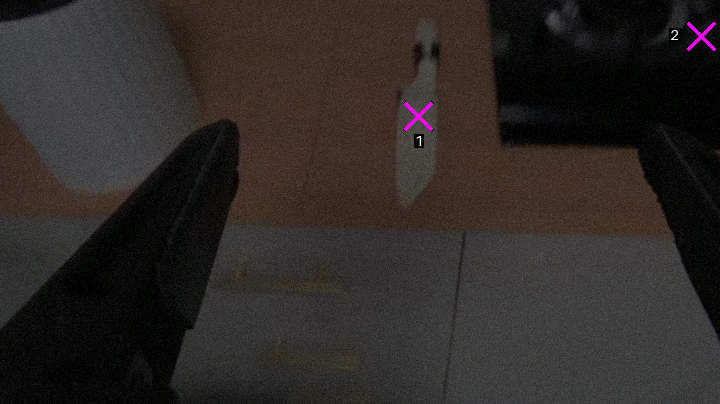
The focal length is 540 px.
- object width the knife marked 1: 43mm
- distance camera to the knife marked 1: 560mm
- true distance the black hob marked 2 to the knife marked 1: 376mm
